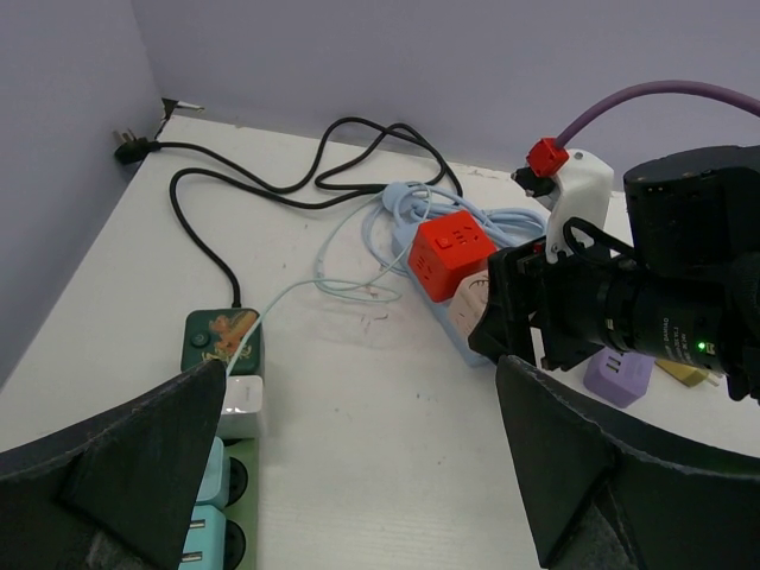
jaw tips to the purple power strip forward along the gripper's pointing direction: 149 millimeters
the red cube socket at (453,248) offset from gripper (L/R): right: 71 millimeters
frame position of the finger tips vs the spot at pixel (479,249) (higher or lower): lower
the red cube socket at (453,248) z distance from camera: 434 millimeters
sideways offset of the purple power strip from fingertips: right: 229 millimeters
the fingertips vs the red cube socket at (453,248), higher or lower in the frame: lower
